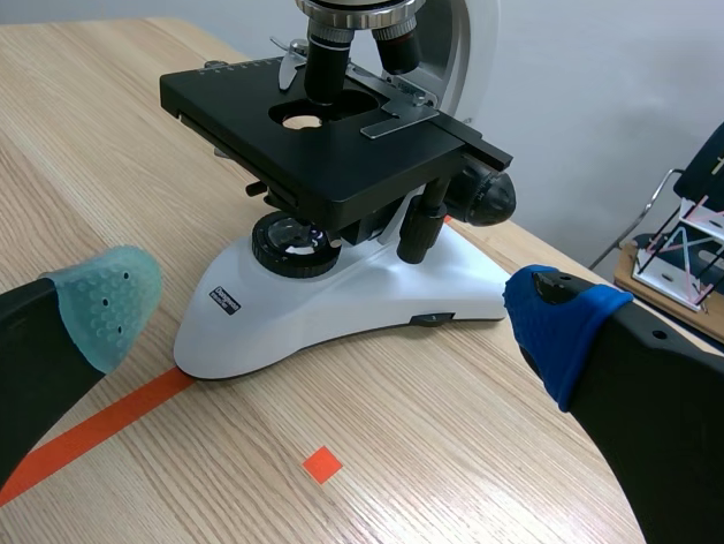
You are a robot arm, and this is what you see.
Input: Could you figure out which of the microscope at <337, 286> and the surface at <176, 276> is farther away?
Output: The surface at <176, 276> is more distant.
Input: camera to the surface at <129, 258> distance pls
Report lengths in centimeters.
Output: 10.1 centimeters.
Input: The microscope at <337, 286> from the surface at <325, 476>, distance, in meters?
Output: Best guess: 0.130 meters.
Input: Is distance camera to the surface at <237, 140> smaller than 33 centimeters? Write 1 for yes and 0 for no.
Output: 1
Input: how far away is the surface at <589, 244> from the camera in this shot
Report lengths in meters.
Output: 1.487 meters from the camera.
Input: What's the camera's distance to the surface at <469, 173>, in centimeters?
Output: Close to 32.7 centimeters.
